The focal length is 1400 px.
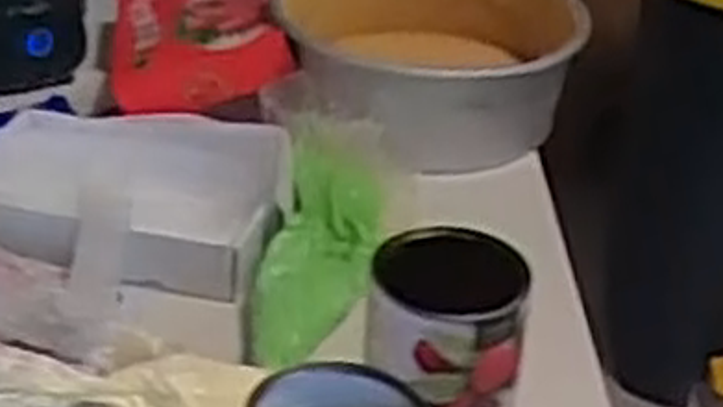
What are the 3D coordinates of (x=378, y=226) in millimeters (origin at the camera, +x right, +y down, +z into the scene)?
(10, 15, 904)

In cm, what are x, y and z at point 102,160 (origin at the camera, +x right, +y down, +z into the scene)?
(-16.2, -2.7, 86.7)

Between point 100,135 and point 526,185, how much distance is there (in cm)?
30.0

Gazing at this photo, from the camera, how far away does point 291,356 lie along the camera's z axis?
0.74 meters

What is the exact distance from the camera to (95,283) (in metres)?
0.80

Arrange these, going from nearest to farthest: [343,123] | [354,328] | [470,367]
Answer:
1. [470,367]
2. [354,328]
3. [343,123]

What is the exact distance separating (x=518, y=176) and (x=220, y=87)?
214 mm

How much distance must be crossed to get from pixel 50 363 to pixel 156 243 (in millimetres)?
120

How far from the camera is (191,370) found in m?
0.69

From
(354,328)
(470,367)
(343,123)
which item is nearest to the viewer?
(470,367)

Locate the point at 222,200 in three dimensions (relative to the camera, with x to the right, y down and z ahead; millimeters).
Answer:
(-84, -2, 849)

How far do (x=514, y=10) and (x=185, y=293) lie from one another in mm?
446

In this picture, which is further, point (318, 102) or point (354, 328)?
point (318, 102)

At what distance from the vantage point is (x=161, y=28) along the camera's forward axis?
3.294 feet

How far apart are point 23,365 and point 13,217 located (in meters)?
0.15

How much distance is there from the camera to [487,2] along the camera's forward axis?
43.70 inches

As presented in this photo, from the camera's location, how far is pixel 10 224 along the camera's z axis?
79.8cm

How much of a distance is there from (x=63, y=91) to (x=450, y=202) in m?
0.30

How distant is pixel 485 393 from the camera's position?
0.65 meters

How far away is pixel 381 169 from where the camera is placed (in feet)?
2.90

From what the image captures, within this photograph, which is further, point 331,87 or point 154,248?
point 331,87

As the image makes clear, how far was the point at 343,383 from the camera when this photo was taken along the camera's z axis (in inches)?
22.74

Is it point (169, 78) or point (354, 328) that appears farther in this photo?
point (169, 78)
